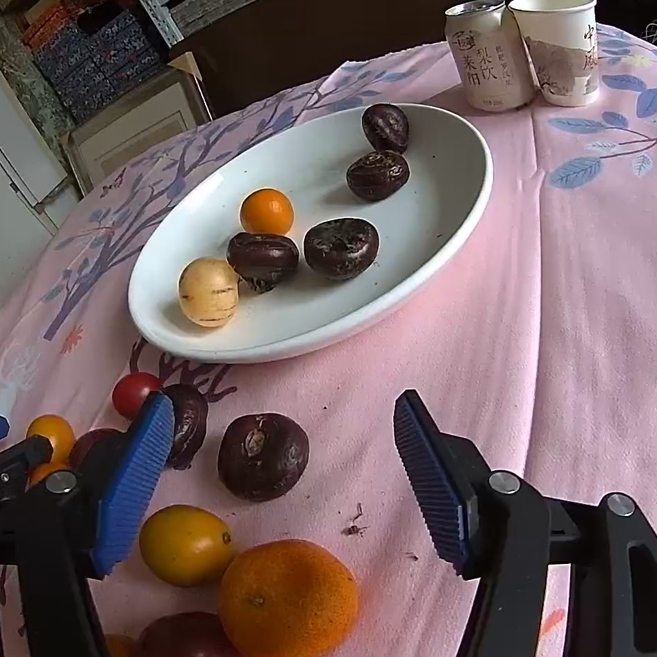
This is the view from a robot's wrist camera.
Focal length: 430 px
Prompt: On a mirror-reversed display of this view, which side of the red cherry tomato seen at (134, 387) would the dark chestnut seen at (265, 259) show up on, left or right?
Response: left

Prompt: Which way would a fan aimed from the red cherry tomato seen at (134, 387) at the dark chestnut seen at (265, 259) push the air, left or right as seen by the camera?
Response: right

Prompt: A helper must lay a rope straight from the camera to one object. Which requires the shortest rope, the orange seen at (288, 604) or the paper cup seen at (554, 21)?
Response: the orange

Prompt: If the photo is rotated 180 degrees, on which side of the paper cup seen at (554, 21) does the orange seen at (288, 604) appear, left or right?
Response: right

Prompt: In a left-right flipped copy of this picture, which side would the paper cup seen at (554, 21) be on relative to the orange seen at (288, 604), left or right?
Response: left

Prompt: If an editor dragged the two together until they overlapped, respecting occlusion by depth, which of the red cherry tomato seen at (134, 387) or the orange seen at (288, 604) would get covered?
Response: the red cherry tomato

